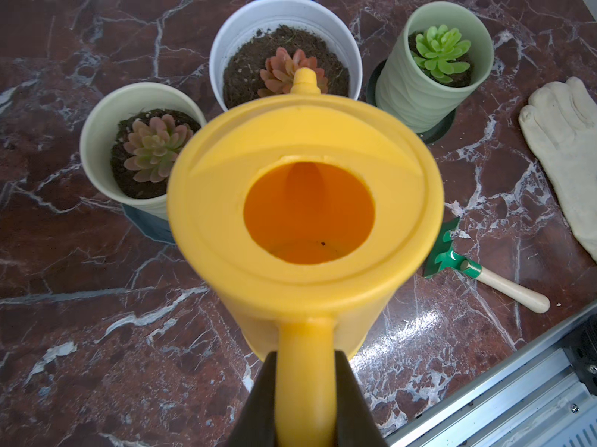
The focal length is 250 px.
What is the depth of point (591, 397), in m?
0.31
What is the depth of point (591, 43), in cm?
41.4
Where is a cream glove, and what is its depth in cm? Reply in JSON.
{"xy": [576, 162], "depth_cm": 36.5}
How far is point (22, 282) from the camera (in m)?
0.27
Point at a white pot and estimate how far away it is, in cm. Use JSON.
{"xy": [133, 98], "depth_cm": 22.6}
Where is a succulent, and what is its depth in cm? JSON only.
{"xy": [442, 47], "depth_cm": 26.7}
